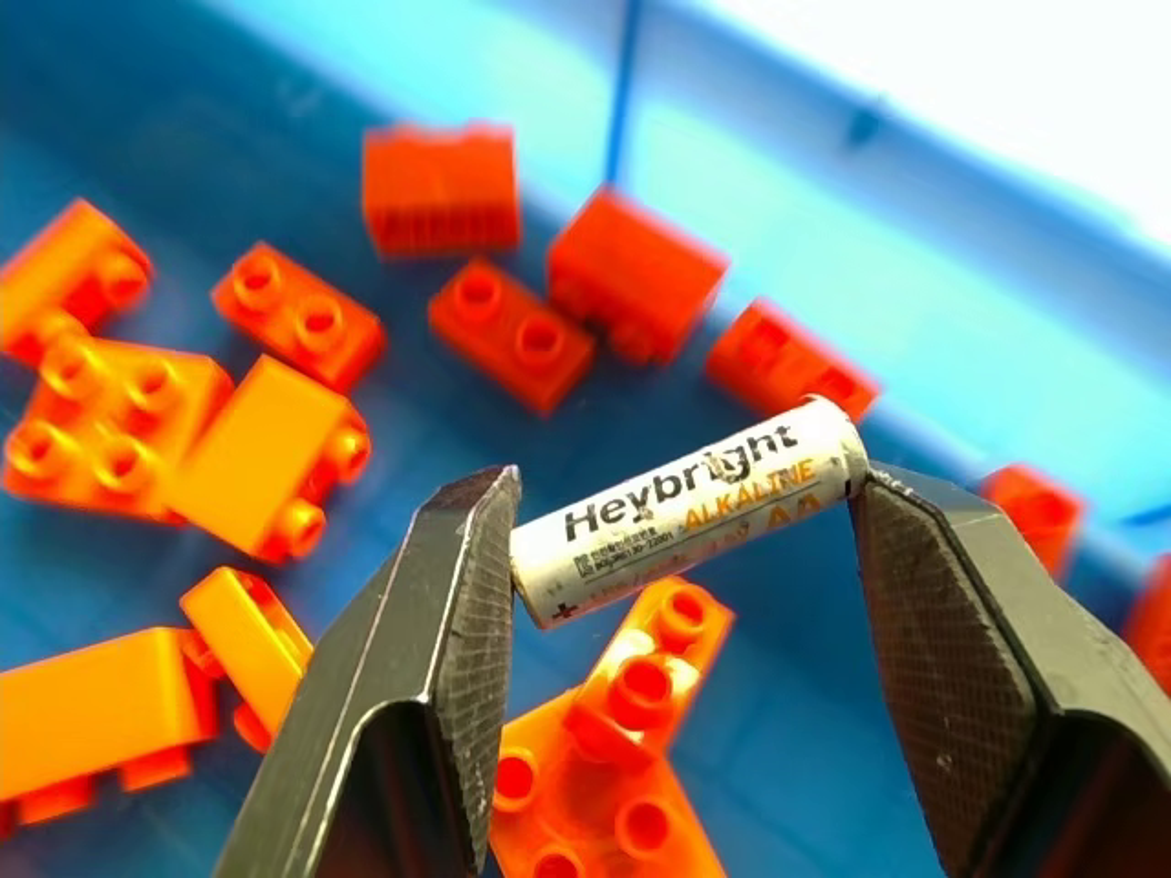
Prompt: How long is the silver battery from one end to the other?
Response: 49 mm.

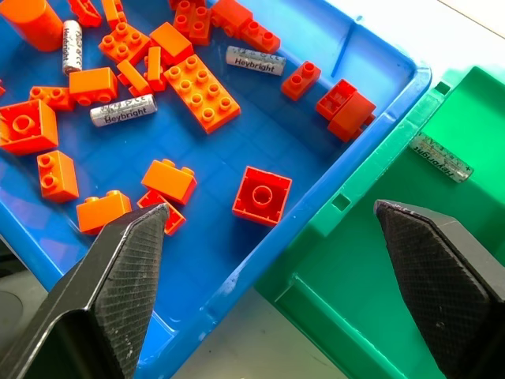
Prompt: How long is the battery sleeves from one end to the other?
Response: 46 mm.

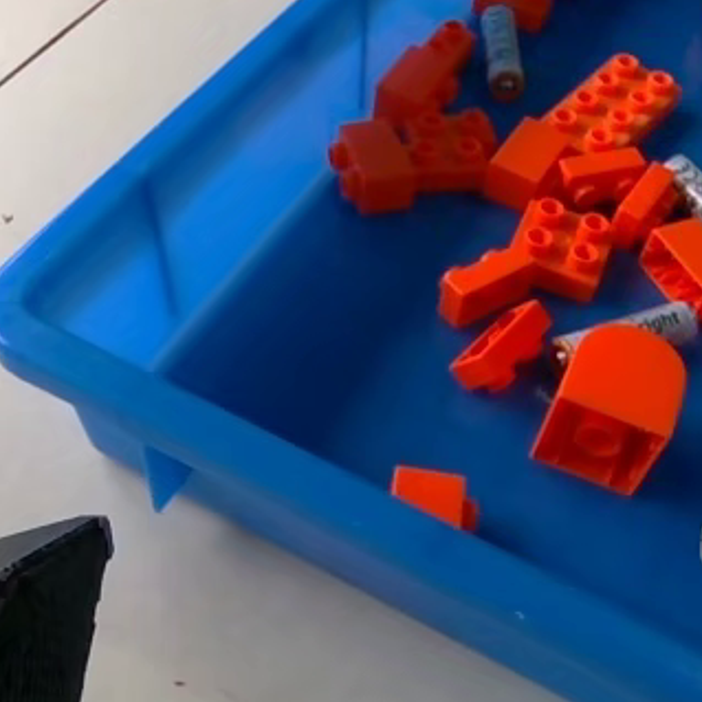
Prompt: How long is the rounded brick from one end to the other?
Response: 44 mm.

